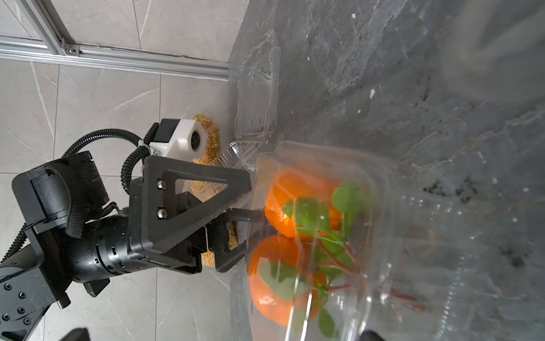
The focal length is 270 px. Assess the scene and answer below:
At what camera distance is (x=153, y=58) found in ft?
2.177

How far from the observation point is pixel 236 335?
535mm

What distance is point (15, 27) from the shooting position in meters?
0.526

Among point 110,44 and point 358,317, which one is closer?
point 358,317

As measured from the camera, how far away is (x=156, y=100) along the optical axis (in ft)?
2.199

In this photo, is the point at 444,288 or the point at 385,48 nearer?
the point at 444,288

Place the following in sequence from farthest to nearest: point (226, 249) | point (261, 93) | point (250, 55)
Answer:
point (250, 55), point (261, 93), point (226, 249)

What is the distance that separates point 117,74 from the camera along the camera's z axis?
0.646 m

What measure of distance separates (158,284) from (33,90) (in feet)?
1.745

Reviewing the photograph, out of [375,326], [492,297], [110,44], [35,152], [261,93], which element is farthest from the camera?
[110,44]

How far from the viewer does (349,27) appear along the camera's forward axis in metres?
0.245

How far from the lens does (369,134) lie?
21.6cm

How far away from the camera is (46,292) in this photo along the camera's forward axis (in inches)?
7.42

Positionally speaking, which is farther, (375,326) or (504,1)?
(375,326)

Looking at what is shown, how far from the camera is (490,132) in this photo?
0.478 feet

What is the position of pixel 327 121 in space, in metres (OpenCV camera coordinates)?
(0.048, -0.041, 0.268)

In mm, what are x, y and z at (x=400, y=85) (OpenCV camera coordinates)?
(79, -50, 193)

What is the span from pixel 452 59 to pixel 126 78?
0.697 metres

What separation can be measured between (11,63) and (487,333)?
89.4 cm

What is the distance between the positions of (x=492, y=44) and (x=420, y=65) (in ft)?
0.120

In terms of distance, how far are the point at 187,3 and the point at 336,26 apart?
0.396m

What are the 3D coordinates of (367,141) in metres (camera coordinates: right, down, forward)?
(0.068, -0.019, 0.218)

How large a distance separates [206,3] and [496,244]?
568 millimetres
